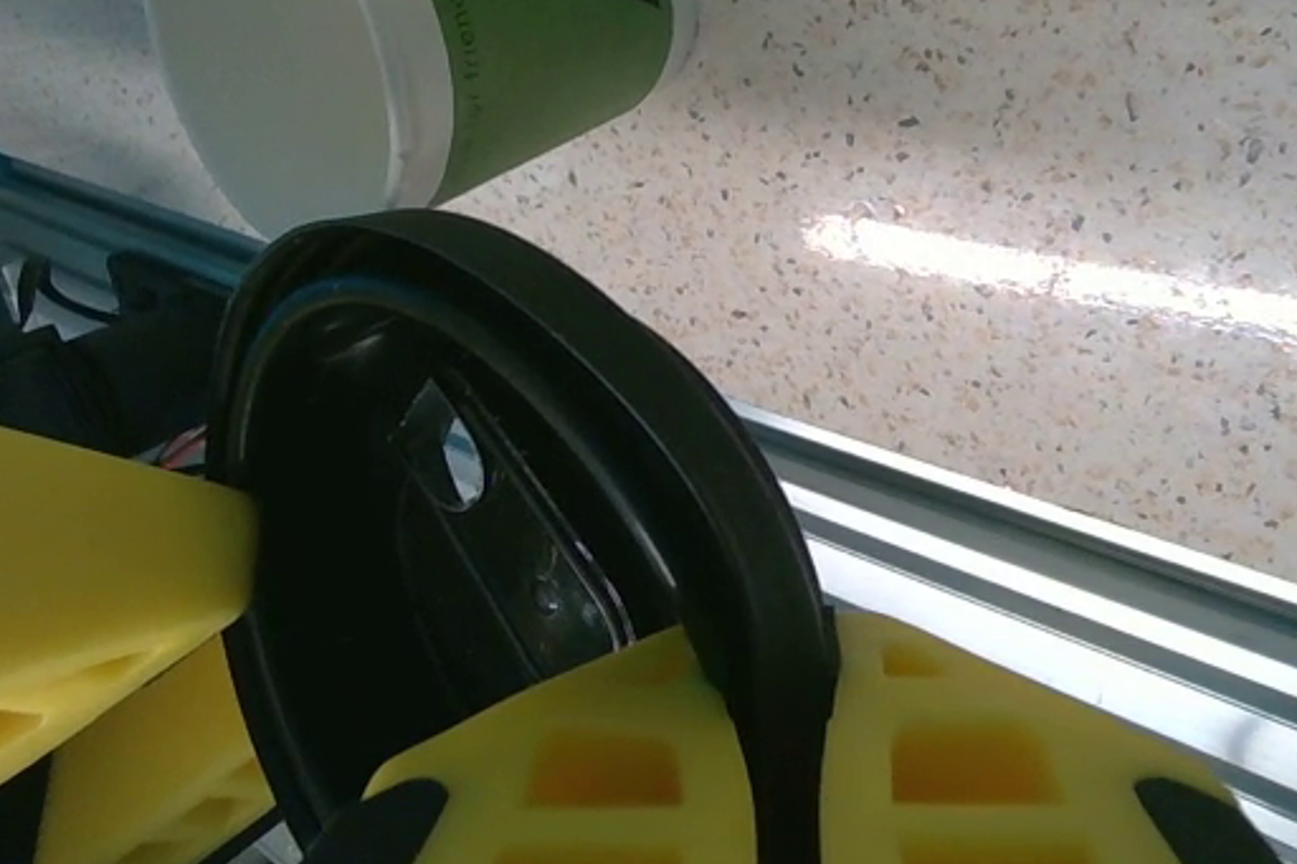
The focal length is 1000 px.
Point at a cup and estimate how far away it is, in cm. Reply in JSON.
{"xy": [381, 34], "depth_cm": 17.9}
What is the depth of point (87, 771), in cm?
13.9
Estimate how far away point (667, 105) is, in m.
0.29
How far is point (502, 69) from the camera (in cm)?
20.7
